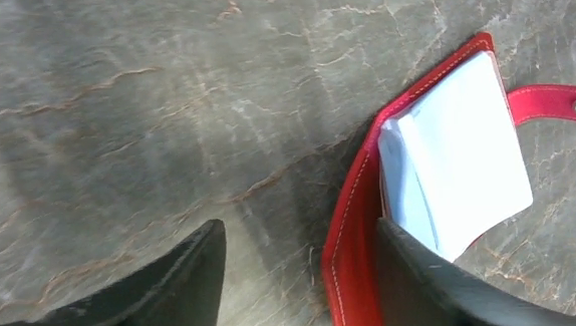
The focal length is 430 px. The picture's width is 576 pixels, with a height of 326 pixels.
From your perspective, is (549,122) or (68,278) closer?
(68,278)

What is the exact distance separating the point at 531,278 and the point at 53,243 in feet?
0.993

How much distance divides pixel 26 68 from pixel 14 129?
1.8cm

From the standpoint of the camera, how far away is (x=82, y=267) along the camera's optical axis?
14.4 cm

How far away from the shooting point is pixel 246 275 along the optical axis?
0.177 metres

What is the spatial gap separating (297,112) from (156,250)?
74 millimetres

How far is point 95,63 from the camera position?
13.2cm

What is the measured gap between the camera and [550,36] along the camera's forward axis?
0.801 ft

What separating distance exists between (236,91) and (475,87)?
0.385 ft

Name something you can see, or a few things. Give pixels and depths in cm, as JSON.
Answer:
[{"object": "red cover", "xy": [354, 233], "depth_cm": 19.2}, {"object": "blue card", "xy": [460, 169], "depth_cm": 21.4}]

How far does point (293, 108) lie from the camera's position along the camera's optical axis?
6.69 inches

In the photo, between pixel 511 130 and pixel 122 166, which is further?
pixel 511 130

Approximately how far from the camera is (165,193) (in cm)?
15.2

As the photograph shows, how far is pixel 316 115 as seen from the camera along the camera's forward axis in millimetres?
176

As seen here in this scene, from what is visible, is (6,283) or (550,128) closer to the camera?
(6,283)

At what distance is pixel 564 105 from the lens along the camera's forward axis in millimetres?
227

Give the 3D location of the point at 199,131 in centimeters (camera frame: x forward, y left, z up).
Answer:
(15.3, 3.1, 1.1)

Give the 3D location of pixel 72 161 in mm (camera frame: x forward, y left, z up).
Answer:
(135, 66, 0)
